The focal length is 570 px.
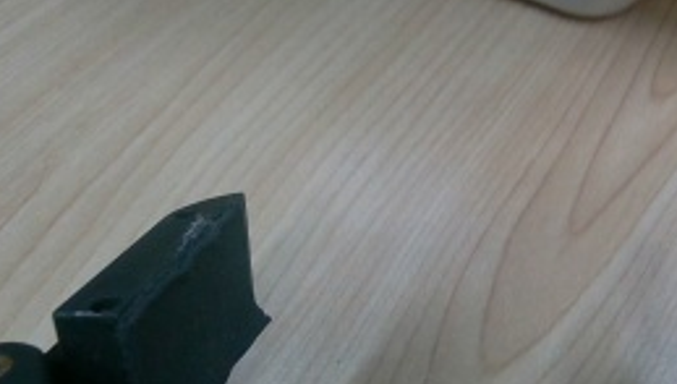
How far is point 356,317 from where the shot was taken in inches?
5.14

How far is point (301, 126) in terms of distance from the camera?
0.166 m

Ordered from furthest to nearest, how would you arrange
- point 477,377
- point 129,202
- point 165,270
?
1. point 129,202
2. point 477,377
3. point 165,270

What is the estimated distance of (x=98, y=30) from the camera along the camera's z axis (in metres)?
0.210

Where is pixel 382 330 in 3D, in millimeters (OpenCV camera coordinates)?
(10, 31, 127)

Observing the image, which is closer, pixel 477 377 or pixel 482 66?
pixel 477 377

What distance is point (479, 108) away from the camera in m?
0.156

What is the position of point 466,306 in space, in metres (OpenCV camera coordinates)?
(0.029, 0.026, 0.126)

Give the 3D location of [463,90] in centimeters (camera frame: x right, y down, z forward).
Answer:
(3.6, -2.9, 16.1)

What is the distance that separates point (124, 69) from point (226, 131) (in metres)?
0.049

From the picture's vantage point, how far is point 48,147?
0.182 meters

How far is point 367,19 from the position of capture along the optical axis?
0.610ft

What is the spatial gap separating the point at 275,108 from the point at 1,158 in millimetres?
83

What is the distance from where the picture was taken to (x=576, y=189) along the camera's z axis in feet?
0.446

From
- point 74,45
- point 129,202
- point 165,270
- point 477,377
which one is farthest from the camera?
point 74,45

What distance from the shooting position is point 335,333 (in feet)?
0.425

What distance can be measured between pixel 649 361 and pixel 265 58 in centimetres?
13.9

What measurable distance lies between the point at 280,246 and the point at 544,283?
0.213 ft

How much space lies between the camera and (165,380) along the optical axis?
0.076 m

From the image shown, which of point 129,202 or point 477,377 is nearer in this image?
point 477,377

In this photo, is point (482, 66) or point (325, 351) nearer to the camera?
point (325, 351)

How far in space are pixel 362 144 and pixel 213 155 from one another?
1.67 inches
